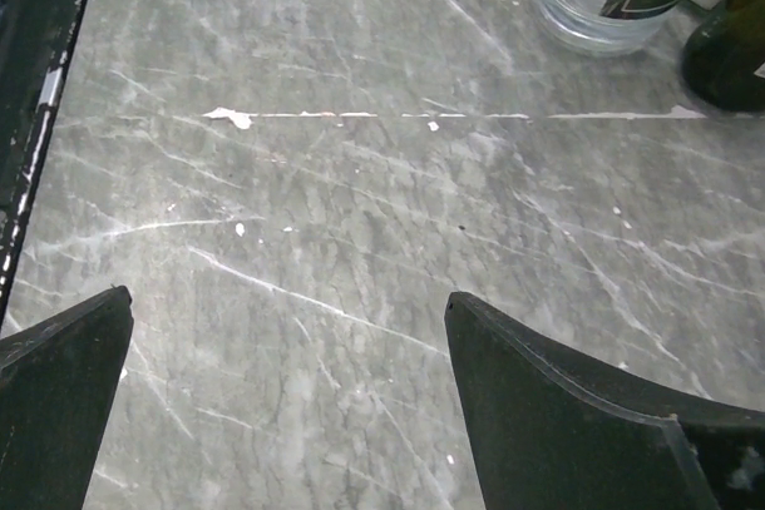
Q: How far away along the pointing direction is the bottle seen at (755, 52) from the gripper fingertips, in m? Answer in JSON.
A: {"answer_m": 0.201}
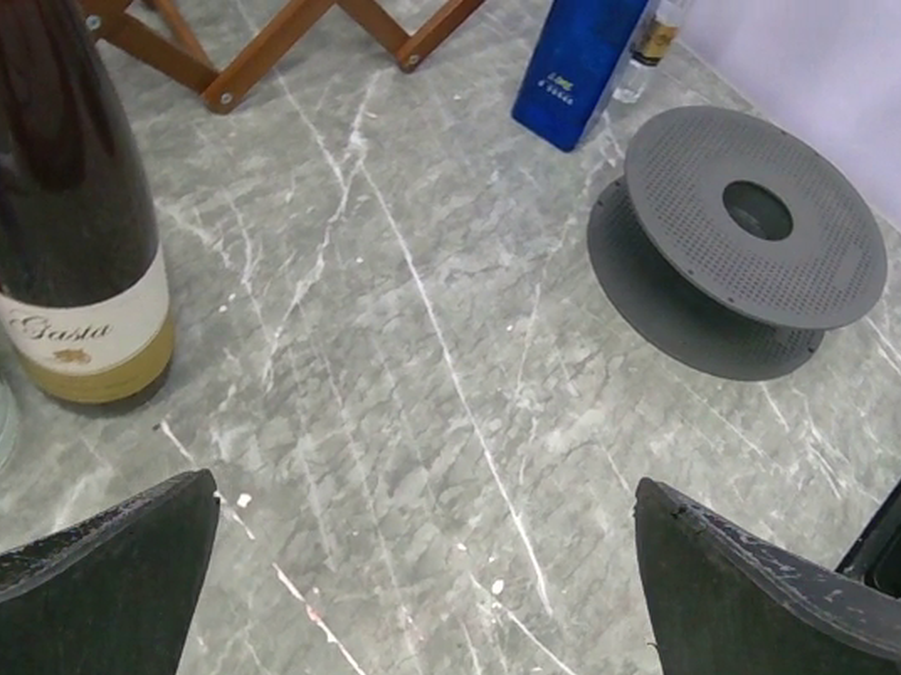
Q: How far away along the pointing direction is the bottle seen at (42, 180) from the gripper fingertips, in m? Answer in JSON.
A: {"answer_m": 0.135}
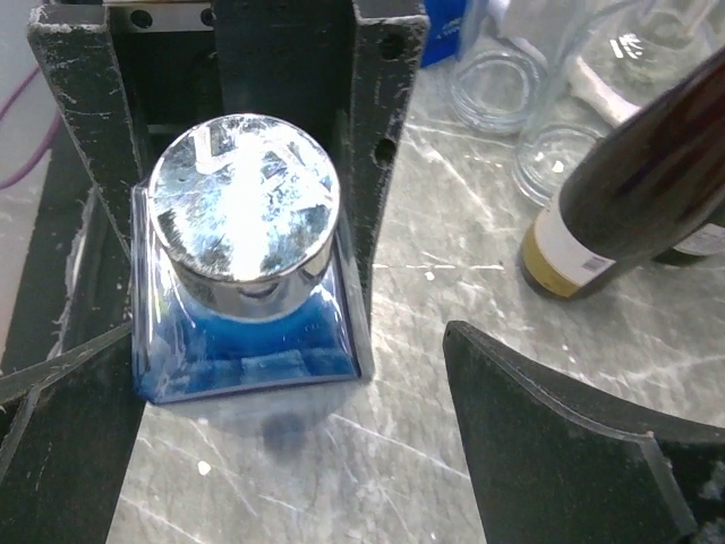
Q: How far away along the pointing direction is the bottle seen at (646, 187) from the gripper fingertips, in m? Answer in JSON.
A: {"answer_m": 0.117}
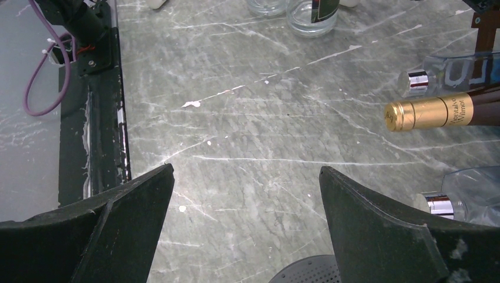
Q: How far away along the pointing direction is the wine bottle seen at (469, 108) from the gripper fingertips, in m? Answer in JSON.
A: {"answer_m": 0.077}
